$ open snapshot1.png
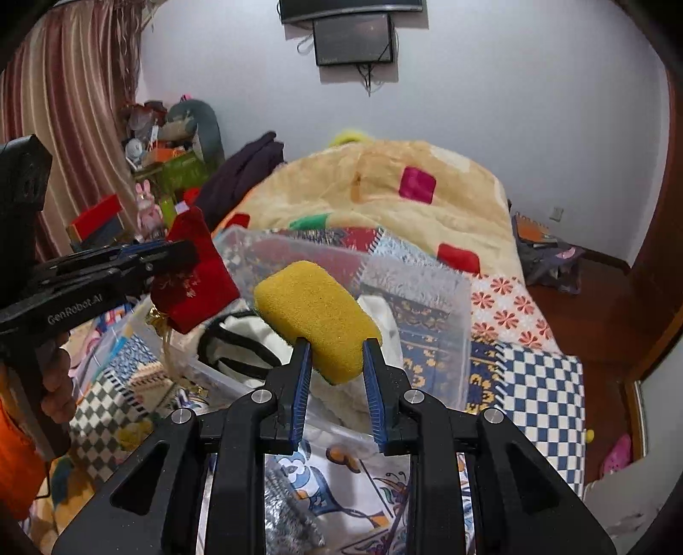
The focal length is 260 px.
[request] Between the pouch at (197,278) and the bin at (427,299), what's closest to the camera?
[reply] The pouch
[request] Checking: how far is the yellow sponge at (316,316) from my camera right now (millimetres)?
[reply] 129 mm
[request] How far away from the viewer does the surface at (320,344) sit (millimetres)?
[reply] 124 mm
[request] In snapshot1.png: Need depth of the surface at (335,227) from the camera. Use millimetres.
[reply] 465 mm
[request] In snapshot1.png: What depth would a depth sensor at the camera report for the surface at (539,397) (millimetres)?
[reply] 185 mm
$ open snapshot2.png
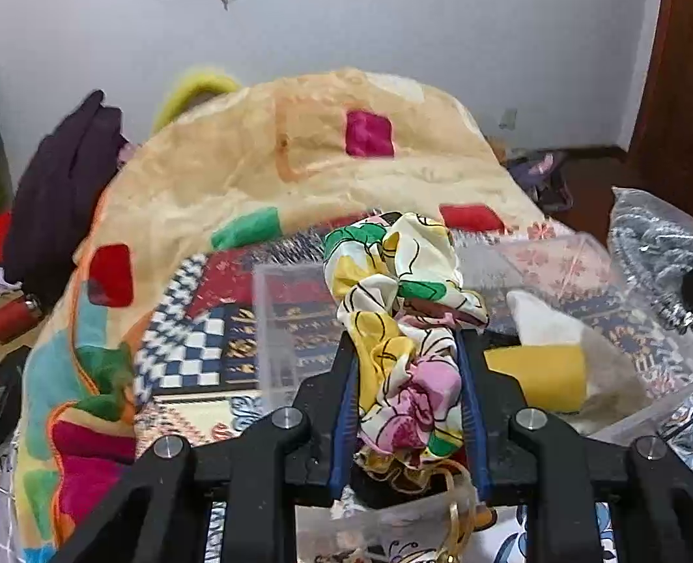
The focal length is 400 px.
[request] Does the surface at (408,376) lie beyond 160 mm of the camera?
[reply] No
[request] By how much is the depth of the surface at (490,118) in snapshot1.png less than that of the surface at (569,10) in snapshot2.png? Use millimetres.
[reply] 294 mm
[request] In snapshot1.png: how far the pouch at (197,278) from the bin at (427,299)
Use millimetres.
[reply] 200 mm
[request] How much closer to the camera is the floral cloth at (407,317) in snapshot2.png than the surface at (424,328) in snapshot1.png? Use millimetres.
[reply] 147 mm
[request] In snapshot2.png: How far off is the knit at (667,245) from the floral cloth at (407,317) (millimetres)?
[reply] 123 mm
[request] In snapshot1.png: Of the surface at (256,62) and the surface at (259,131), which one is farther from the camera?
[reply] The surface at (259,131)
